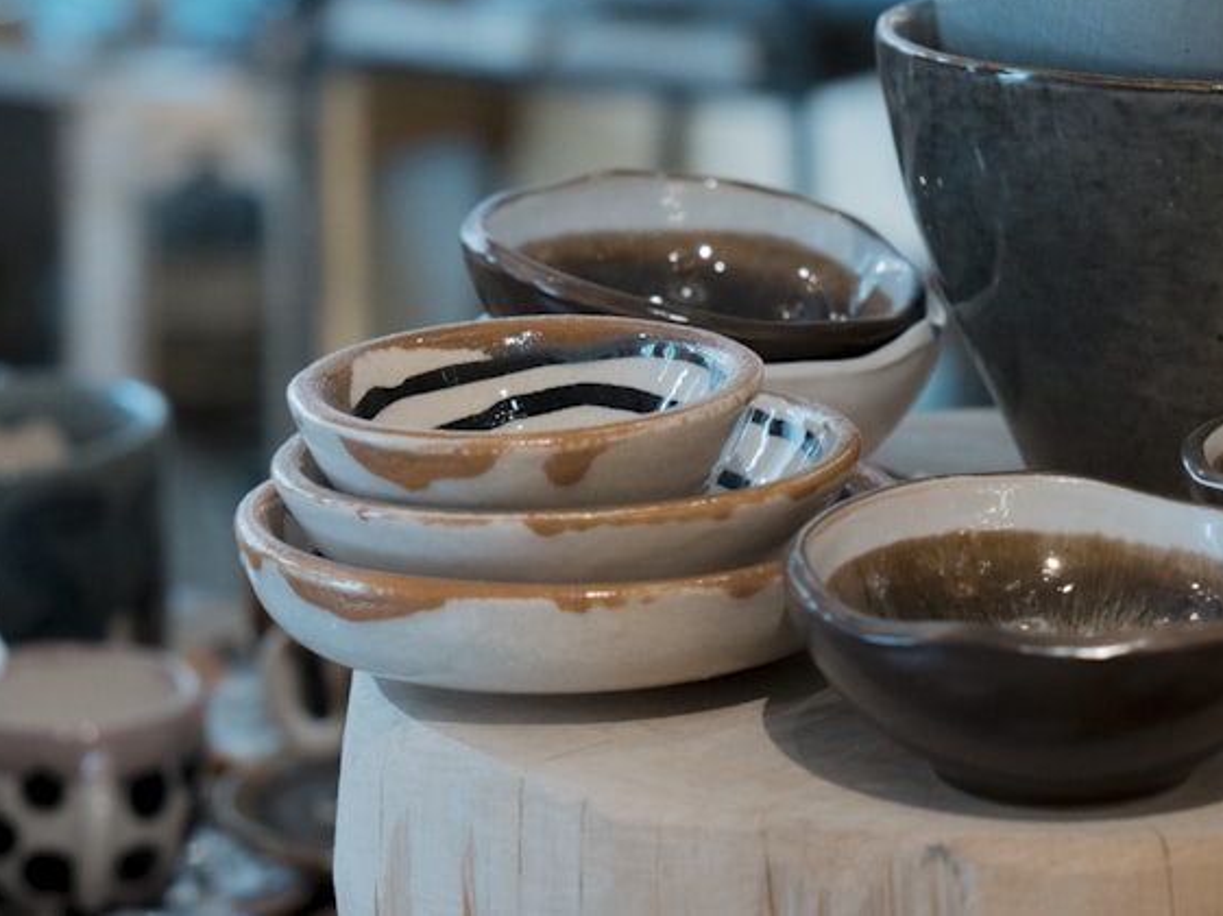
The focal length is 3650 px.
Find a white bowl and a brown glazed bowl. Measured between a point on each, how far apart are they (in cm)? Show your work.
White bowl: pixel (598, 537), depth ~ 54.8 cm
Brown glazed bowl: pixel (1060, 629), depth ~ 56.8 cm
Difference across the image ~ 7.2 cm
Depth difference = 56.8 - 54.8 = 2.0 cm
Distance = sqrt(difference across the image**2 + depth difference**2) = sqrt(7.2**2 + 2.0**2) = 7.5 cm
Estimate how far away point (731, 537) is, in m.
0.559
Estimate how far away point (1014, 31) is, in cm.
64.0
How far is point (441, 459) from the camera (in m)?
0.549
